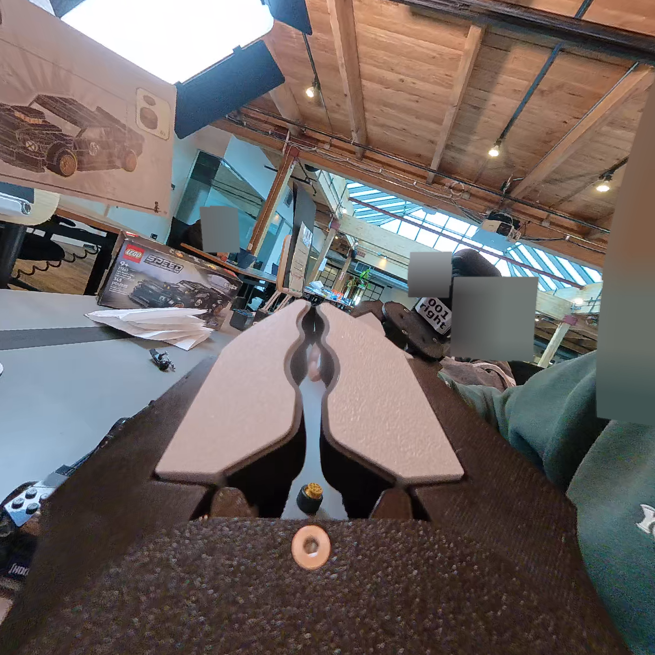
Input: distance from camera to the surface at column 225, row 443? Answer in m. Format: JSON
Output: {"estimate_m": 0.068}
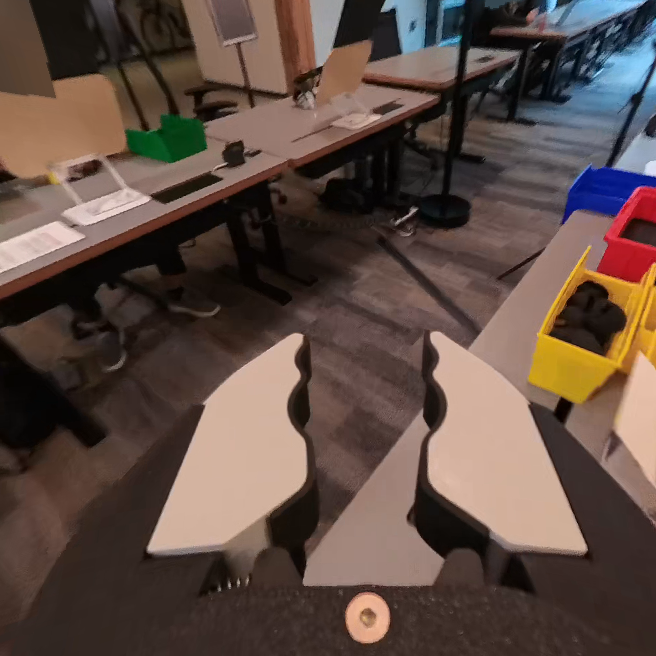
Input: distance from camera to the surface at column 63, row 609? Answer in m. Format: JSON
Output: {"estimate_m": 0.055}
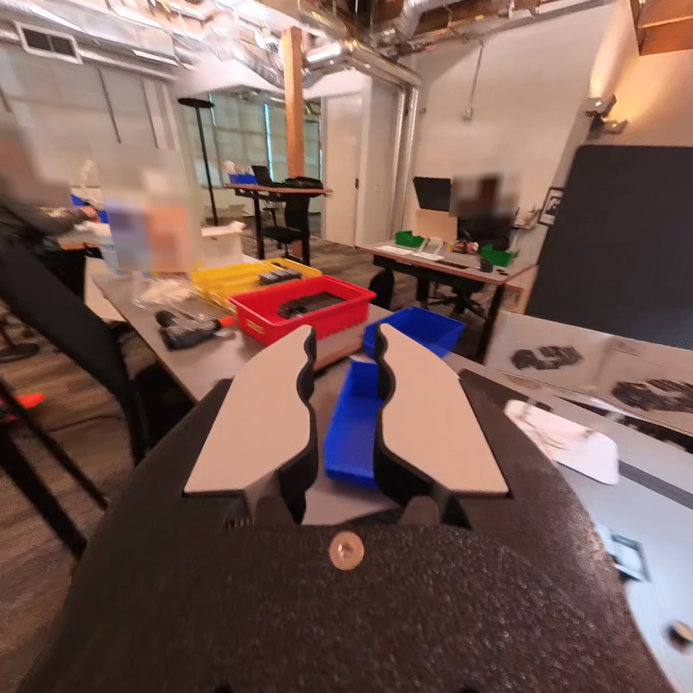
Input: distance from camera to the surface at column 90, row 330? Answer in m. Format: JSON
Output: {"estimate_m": 0.850}
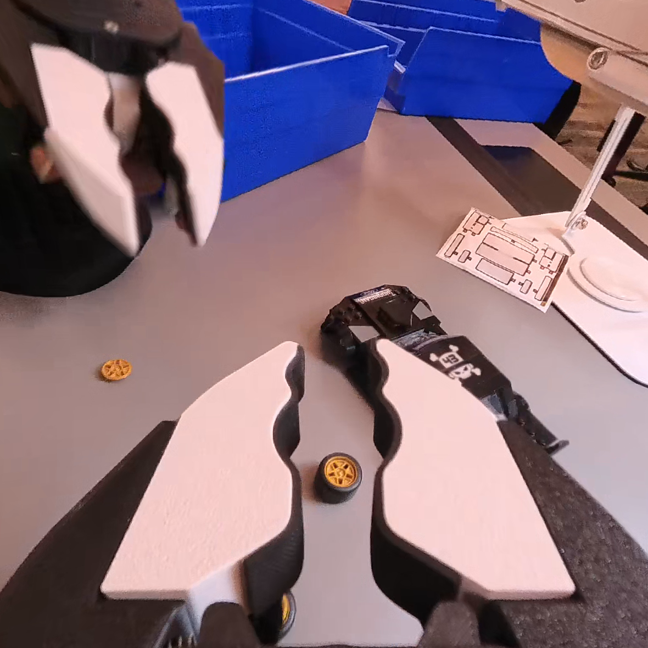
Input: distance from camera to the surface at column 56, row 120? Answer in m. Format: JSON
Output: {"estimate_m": 0.195}
